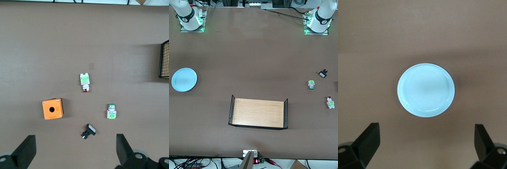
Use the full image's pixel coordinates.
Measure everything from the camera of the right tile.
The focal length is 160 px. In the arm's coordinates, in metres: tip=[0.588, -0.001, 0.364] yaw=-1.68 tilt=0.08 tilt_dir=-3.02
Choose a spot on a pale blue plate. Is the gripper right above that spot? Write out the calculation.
Pale blue plate: at (426, 89)
Spot straight below the gripper: (432, 66)
Gap right in the picture ≈ -0.026 m
Gap up in the picture ≈ -0.079 m
Picture right, in the arm's axes = (cos(yaw), sin(yaw)) = (cos(-1.68), sin(-1.68)) = (-0.109, -0.994)
Picture up, in the arm's axes = (-sin(yaw), cos(yaw)) = (0.994, -0.109)
Move = gap right * picture right + gap up * picture up = -0.026 * (-0.109, -0.994) + (-0.079) * (0.994, -0.109) = (-0.076, 0.034) m
New position = tip + move = (0.588, -0.001) + (-0.076, 0.034) = (0.512, 0.033) m
Distance to move = sqrt((-0.076)^2 + 0.034^2) = 0.083 m
Lined up (within 0.02 m)? 0.083 >= 0.02, so no
